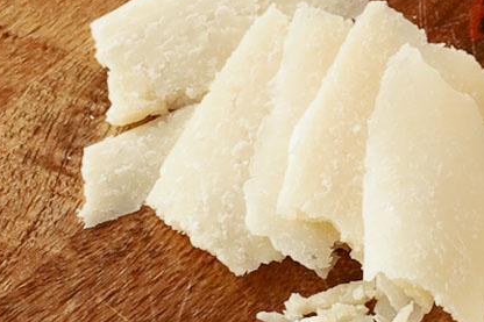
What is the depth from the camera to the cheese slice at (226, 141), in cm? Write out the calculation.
Edges: (261, 14), (253, 271)
Physical span across the line of sight ≈ 5.4 cm
Apparent span = √((261 - 253)² + (271 - 14)²) = 257 px
Focal length ≈ 2100 px
Depth = focal length × physical span / apparent span = 2100 × 5.4 / 257 = 44.1 cm
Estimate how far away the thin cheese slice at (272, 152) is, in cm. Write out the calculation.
Edges: (308, 5), (292, 260)
Physical span across the line of sight ≈ 5.3 cm
Apparent span = √((308 - 292)² + (260 - 5)²) = 256 px
Depth = focal length × physical span / apparent span = 2100 × 5.3 / 256 = 43.5 cm
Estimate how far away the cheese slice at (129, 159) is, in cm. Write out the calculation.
Edges: (194, 105), (85, 228)
Physical span across the line of sight ≈ 3.5 cm
Apparent span = √((194 - 85)² + (228 - 105)²) = 164 px
Depth = focal length × physical span / apparent span = 2100 × 3.5 / 164 = 44.8 cm
